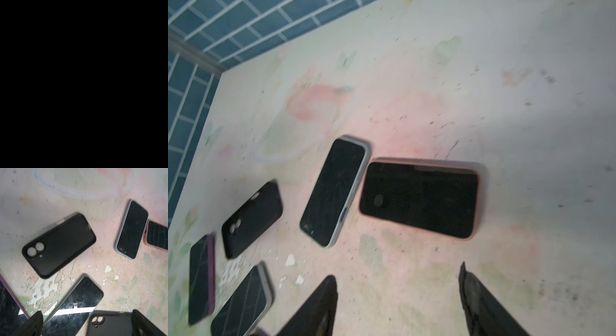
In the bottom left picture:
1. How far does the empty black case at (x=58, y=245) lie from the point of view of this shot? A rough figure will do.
202 millimeters
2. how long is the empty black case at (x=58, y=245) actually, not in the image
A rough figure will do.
151 millimeters
